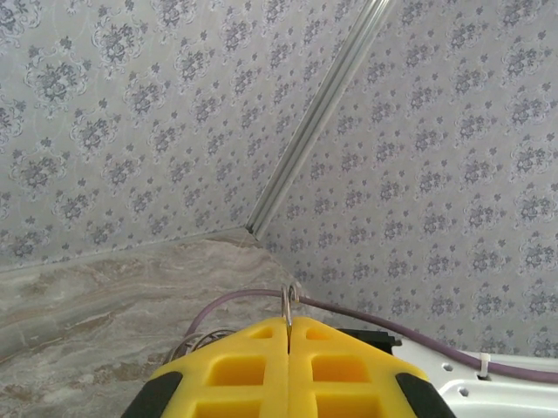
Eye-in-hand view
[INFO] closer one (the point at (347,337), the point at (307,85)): The point at (347,337)
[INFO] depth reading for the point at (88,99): 0.44 m
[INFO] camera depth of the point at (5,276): 0.49 m
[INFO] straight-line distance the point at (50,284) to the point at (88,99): 0.28 m
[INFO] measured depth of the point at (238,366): 0.07 m
